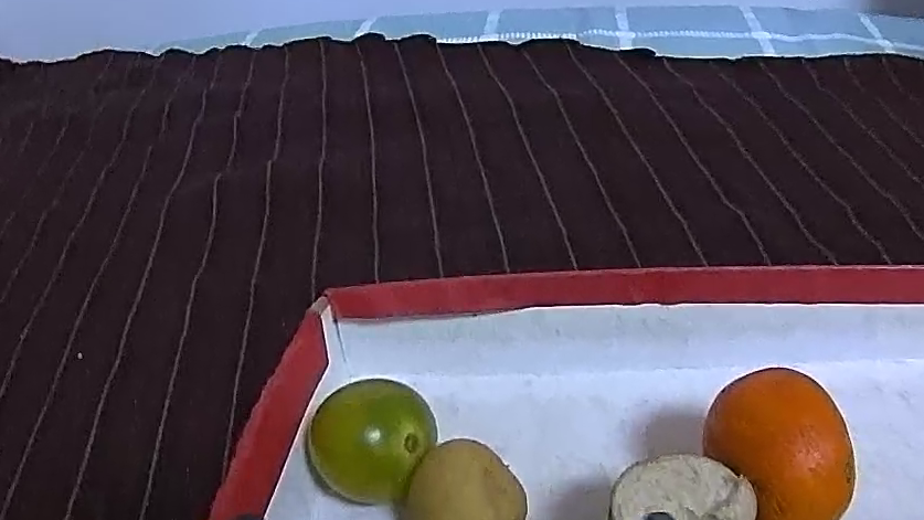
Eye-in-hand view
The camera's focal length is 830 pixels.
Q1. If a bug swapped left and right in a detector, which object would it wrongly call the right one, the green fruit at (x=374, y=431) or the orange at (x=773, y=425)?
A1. The green fruit.

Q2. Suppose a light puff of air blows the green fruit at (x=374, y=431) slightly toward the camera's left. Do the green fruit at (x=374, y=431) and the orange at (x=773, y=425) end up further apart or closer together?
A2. Further apart.

